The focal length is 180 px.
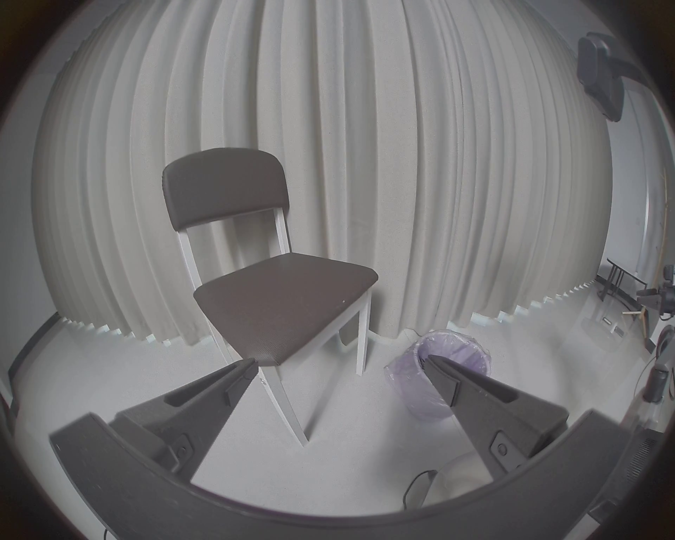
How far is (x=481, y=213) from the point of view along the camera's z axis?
62.2 cm

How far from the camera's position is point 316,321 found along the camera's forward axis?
0.993 ft

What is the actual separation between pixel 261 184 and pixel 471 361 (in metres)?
0.84

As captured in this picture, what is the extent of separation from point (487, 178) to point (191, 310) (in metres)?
1.42

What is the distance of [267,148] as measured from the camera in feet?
1.83

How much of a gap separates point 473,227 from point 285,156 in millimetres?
787

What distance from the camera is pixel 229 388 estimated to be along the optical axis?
0.06 m

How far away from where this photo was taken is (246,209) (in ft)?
1.66

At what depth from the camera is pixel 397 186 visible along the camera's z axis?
583 millimetres

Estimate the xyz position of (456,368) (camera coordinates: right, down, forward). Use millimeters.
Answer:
(56, 45, 69)

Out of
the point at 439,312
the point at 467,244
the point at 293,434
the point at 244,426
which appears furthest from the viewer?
the point at 439,312

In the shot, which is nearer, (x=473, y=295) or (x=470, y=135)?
(x=470, y=135)

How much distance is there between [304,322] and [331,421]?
0.44m

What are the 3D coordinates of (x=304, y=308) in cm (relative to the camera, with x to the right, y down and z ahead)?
(-5.7, 7.2, 33.3)

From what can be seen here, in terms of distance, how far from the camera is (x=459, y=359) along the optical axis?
469mm

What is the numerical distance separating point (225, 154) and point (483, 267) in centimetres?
106.4

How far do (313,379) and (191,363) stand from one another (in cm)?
56.9

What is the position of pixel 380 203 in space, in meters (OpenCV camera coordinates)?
(0.165, -0.246, 0.638)

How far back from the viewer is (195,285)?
45.9cm

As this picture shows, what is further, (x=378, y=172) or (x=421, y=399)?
(x=378, y=172)

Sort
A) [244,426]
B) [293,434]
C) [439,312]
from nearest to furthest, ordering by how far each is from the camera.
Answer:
[293,434]
[244,426]
[439,312]

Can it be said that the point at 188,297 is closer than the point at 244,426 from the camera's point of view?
No

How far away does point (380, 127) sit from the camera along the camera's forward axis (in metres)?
0.53
